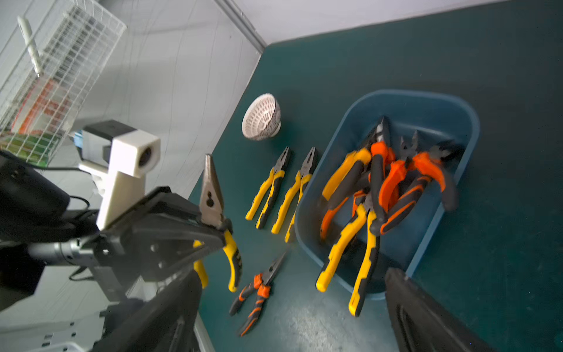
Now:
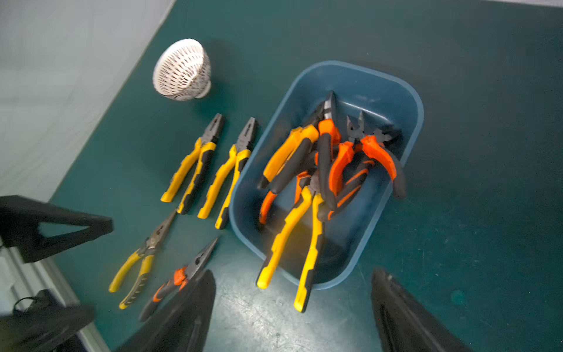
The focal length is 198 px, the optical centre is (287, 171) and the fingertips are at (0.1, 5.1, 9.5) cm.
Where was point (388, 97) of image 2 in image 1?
[442, 115]
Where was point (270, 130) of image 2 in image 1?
[326, 156]
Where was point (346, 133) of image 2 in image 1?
[399, 152]
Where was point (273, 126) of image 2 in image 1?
[328, 152]
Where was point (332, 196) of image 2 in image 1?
[382, 210]
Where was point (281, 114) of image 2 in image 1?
[335, 142]
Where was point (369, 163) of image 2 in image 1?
[423, 179]
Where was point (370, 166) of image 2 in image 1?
[425, 182]
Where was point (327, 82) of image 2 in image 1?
[377, 109]
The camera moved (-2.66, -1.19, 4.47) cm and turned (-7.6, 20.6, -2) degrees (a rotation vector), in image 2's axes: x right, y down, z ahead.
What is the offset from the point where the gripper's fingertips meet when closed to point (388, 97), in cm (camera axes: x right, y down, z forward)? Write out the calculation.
Match in image 1: (442, 115)
Lens distortion: small
With the camera's turn undone = (442, 115) rotated by (7.6, -20.6, 2) degrees = (355, 102)
Shift in x = 355 - 388 = -33 px
Pixels from centre = 355 - 287 = 68 px
Depth = (focal length · move right - pixels from centre · move ahead) / shift = (198 · (-2.66) - 68 · 4.47) / (-33) = (-526.68 - 303.96) / (-33) = -830.64 / (-33) = 25.2 cm
Right of the camera ≈ 12.9 cm
Down from the camera ≈ -8.7 cm
From the fingertips = (right, down, depth) - fingertips = (12.9, -8.7, 25.2) - (0.1, 5.1, 9.5) = (12.8, -13.8, 15.7) cm
Would the fingertips close on that exact spot? no
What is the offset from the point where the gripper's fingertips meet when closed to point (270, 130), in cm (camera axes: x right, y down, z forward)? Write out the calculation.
Match in image 1: (326, 156)
Lens distortion: small
With the camera's turn undone = (326, 156) rotated by (7.6, -20.6, 2) degrees = (255, 129)
Shift in x = 255 - 270 = -15 px
Pixels from centre = 255 - 287 = -32 px
Depth = (focal length · move right - pixels from centre · move ahead) / shift = (198 · (-2.66) - (-32) · 4.47) / (-15) = (-526.68 - (-143.04)) / (-15) = -383.64 / (-15) = 25.6 cm
Right of the camera ≈ -2.2 cm
Down from the camera ≈ -4.9 cm
From the fingertips = (right, down, depth) - fingertips = (-2.2, -4.9, 25.6) - (0.1, 5.1, 9.5) = (-2.3, -10.0, 16.1) cm
Would the fingertips close on that exact spot? no
